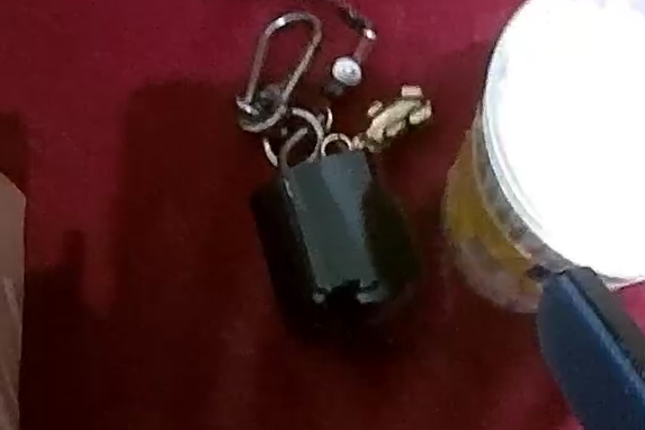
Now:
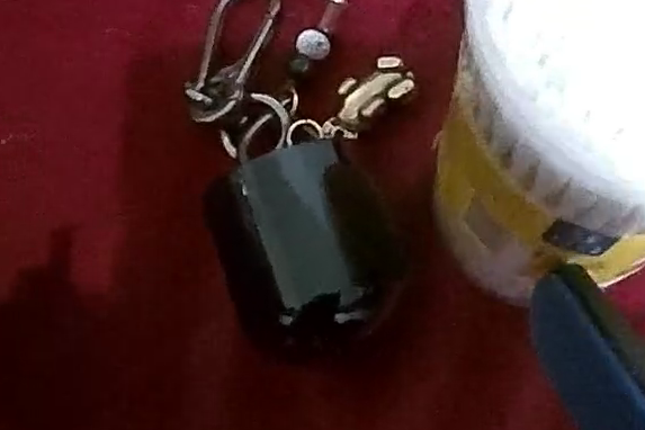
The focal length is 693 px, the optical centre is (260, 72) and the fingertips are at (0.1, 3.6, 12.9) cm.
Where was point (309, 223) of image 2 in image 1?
[345, 224]
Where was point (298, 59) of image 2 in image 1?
[334, 83]
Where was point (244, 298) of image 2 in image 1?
[283, 289]
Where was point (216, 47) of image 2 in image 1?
[263, 67]
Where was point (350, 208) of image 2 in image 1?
[376, 217]
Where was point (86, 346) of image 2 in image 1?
[131, 323]
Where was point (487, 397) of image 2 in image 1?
[480, 391]
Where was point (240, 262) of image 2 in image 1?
[281, 257]
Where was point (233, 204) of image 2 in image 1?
[279, 204]
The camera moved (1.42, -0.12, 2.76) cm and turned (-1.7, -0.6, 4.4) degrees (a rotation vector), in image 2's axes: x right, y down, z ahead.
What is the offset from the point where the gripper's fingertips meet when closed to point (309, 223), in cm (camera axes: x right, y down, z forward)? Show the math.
Same point in image 1: (345, 224)
Lens distortion: small
With the camera's turn undone = (345, 224) rotated by (1.7, 0.6, -4.4) degrees = (362, 196)
Disparity in x = 362 - 309 = 53 px
Pixels from centre = 362 - 260 = 102 px
Depth = (focal length * move right - pixels from centre * move ahead) / disparity = (693 * 1.42 - 102 * 2.76) / 53 = (984.06 - 281.52) / 53 = 702.54 / 53 = 13.3 cm
Right of the camera = (x - centre x) * depth / focal length = (309 - 260) * 13.3 / 693 = 0.9 cm
Down from the camera = (y - centre y) * depth / focal length = (223 - 72) * 13.3 / 693 = 2.9 cm
Offset = (right, down, depth) - fingertips = (0.9, 2.9, 13.3) - (0.1, 3.6, 12.9) = (0.8, -0.7, 0.4) cm
Between the fingers? yes
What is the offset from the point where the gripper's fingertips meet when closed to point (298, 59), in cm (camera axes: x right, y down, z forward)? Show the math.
Same point in image 1: (334, 83)
Lens distortion: small
With the camera's turn undone = (334, 83) rotated by (1.7, 0.6, -4.4) degrees = (341, 56)
Disparity in x = 341 - 298 = 43 px
Pixels from centre = 341 - 260 = 81 px
Depth = (focal length * move right - pixels from centre * move ahead) / disparity = (693 * 1.42 - 81 * 2.76) / 43 = (984.06 - 223.56) / 43 = 760.5 / 43 = 17.7 cm
Right of the camera = (x - centre x) * depth / focal length = (298 - 260) * 17.7 / 693 = 1.0 cm
Down from the camera = (y - centre y) * depth / focal length = (59 - 72) * 17.7 / 693 = -0.3 cm
Offset = (right, down, depth) - fingertips = (1.0, -0.3, 17.7) - (0.1, 3.6, 12.9) = (0.9, -3.9, 4.8) cm
Between the fingers? no
